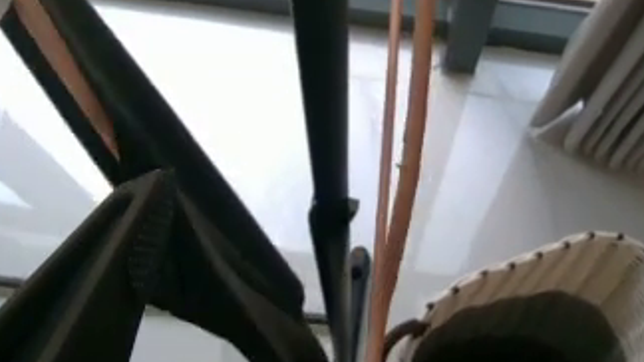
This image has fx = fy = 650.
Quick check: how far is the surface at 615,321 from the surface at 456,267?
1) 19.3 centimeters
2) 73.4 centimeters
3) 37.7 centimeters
3) 37.7 centimeters
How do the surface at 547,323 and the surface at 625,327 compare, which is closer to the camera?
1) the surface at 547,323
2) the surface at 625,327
2) the surface at 625,327
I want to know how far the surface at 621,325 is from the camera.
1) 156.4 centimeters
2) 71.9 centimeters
2) 71.9 centimeters
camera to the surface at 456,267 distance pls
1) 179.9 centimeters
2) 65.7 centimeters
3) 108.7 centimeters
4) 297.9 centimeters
3) 108.7 centimeters
